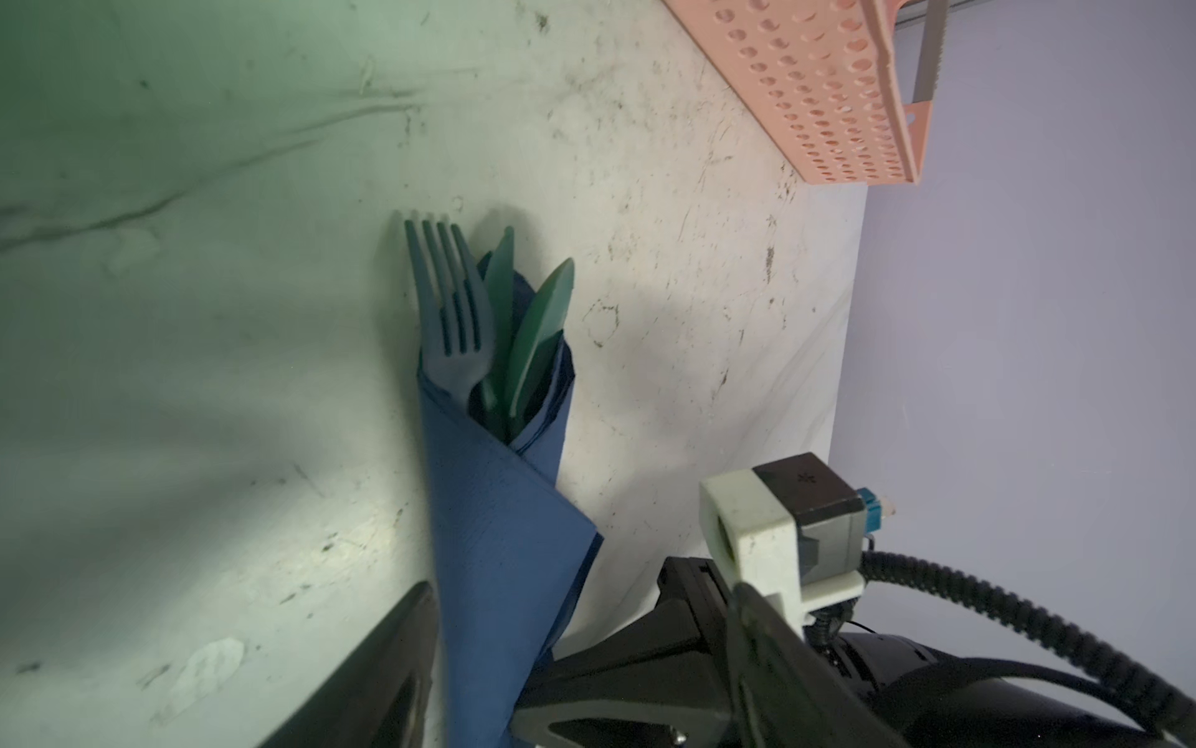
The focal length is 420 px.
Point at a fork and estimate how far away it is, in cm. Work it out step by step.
Pixel: (458, 318)
Opposite edges: (420, 317), (491, 308)
Span in pixels = √((491 - 420)² + (317 - 308)²) = 72 px
True span ≈ 2.1 cm
Distance from the camera = focal length · true span / span in pixels = 420 · 2.1 / 72 = 12.2 cm
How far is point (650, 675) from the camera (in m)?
0.163
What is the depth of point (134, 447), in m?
0.089
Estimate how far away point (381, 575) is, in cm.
13.3
